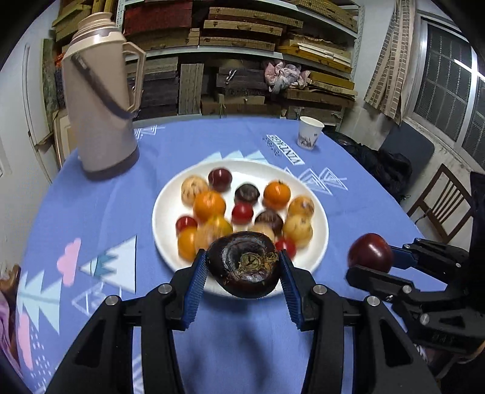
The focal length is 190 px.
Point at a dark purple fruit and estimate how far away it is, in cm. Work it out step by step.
Position in the image: (243, 263)
Edges: (213, 276), (277, 255)
Size in the image = sqrt((277 - 213)^2 + (276 - 255)^2) = 67 px
Actual size ≈ 4.1 cm
Depth = focal length * actual size / size in the image = 190 * 4.1 / 67 = 11.6 cm
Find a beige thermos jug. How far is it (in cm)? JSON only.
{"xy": [102, 104], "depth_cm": 23.3}
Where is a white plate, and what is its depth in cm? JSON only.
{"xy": [169, 208], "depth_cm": 26.7}
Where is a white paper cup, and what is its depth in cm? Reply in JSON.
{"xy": [310, 129], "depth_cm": 46.0}
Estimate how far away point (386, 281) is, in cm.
9.1
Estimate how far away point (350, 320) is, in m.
0.060
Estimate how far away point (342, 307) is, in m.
0.063
